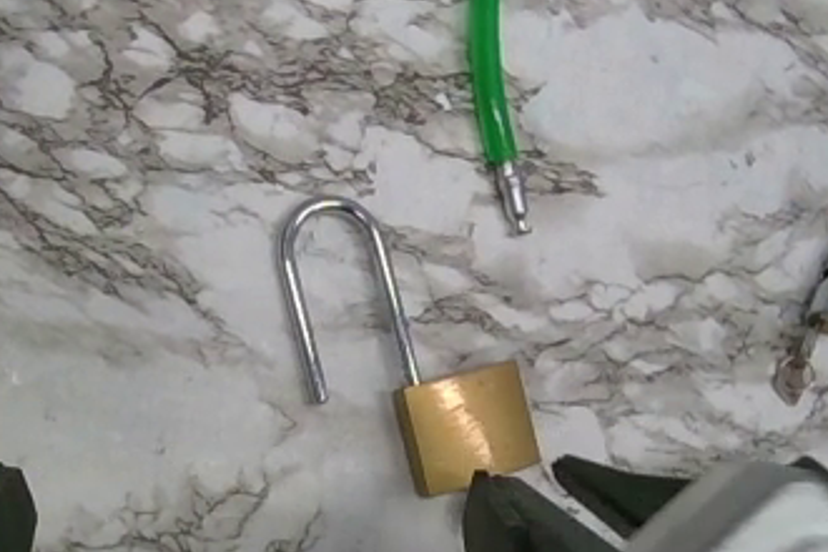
Which way should I jog the tool to line it up with the brass padlock at (x=465, y=425), left or right? Answer: right
How far is the brass padlock at (x=465, y=425) beyond where the jaws currently end, along the gripper axis? Answer: 16 cm
